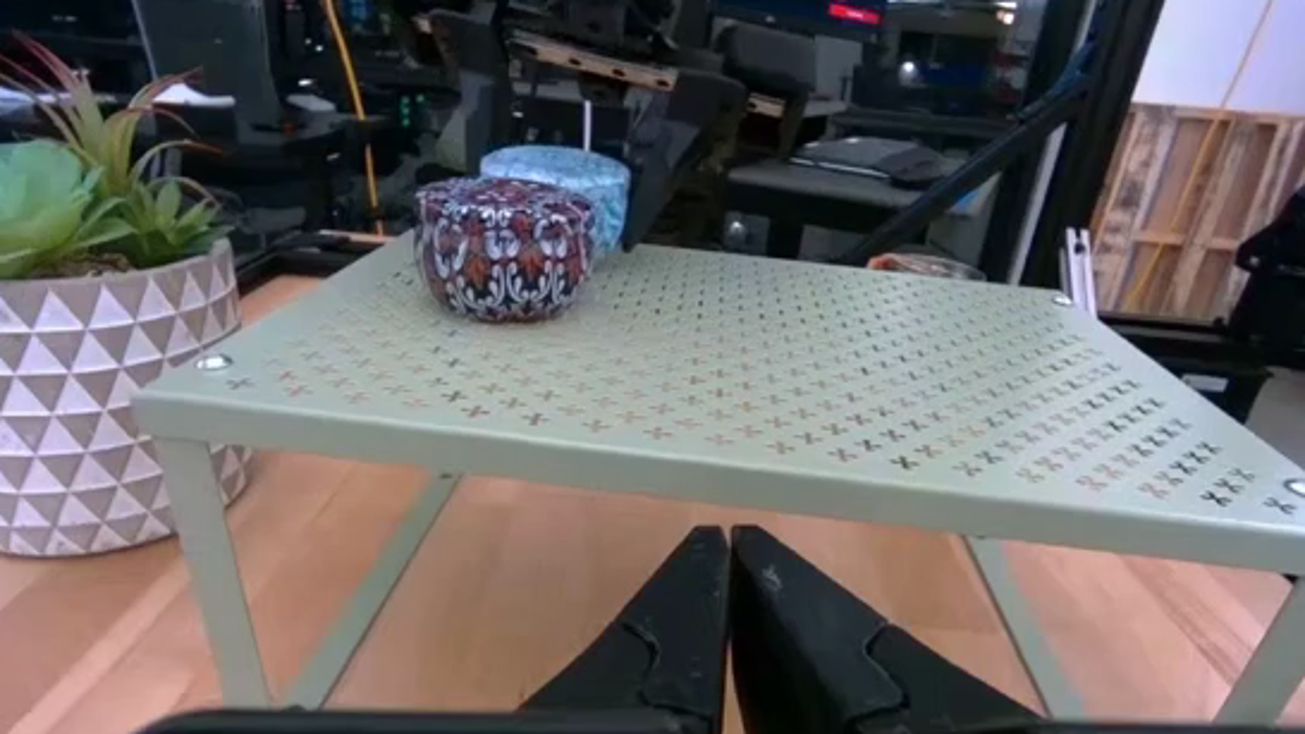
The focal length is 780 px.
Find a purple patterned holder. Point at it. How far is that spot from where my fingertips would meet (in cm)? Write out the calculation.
Where the fingertips would meet: pixel (721, 558), depth ≈ 11.0 cm
Purple patterned holder: pixel (503, 233), depth ≈ 23.6 cm
Ahead = object depth − fingertip depth = 23.6 − 11.0 = 12.6 cm
Right of the fingertips ≈ -5.5 cm
Down from the fingertips ≈ -7.7 cm
Distance = √(ahead² + right² + down²) = √(12.6² + (-5.5)² + (-7.7)²) = 15.8 cm
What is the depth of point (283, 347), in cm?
22.0
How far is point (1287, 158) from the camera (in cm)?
246.8
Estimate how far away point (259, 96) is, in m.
1.845
